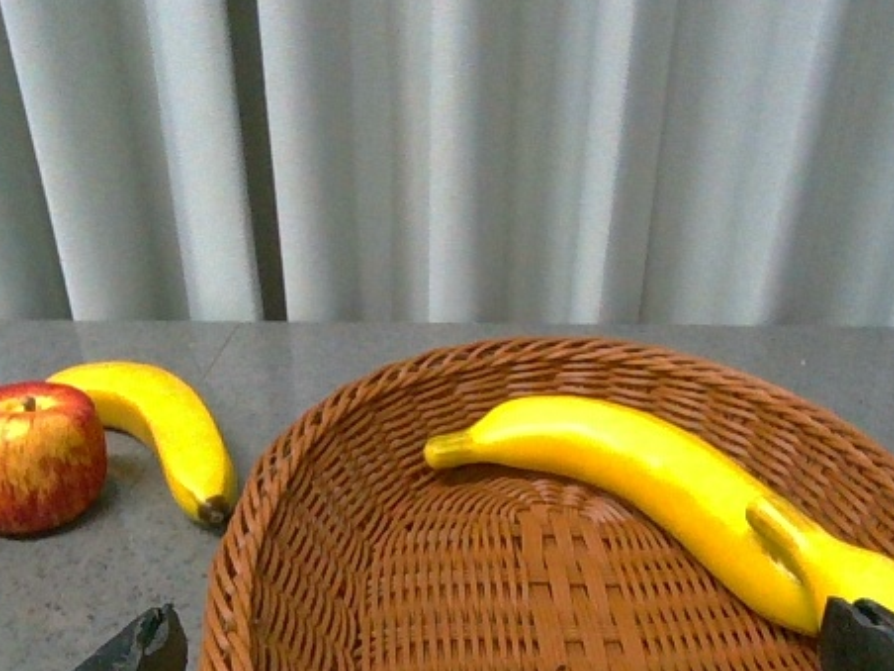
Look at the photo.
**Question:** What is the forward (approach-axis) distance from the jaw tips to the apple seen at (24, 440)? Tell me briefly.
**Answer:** Around 9.1 in forward.

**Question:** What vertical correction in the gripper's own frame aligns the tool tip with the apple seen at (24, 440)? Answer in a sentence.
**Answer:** It's 4.2 in down.

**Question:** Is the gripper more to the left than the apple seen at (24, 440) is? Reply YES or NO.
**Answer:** NO

